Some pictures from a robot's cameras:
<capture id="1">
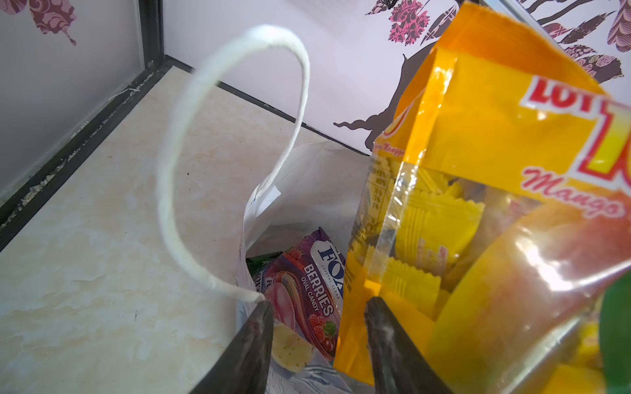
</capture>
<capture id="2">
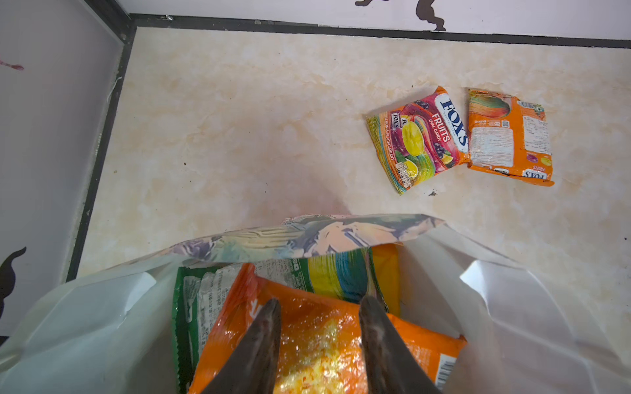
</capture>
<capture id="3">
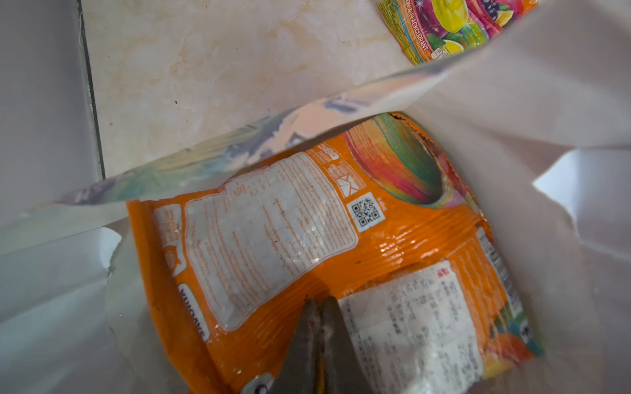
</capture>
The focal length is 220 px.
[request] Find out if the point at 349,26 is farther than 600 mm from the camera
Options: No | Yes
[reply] No
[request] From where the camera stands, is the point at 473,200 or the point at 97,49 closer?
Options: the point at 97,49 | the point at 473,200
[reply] the point at 473,200
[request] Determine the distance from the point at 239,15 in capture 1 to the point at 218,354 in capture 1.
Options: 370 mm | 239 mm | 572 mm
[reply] 572 mm
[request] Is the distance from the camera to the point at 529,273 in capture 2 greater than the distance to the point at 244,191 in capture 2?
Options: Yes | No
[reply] No
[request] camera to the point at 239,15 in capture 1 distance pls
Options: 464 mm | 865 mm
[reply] 464 mm
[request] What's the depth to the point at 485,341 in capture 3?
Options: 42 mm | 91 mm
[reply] 91 mm
